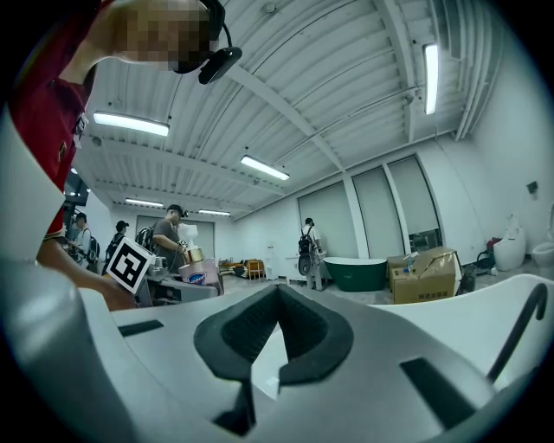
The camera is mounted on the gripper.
The camera is separated from point column 250, row 113 by 5.4 ft.
The distance from the camera to point column 263, row 263 comes out to 15.7 ft.
The distance from the camera to point column 193, row 293 is 0.5 ft.
The depth of point column 322, row 203 is 11.9 ft.
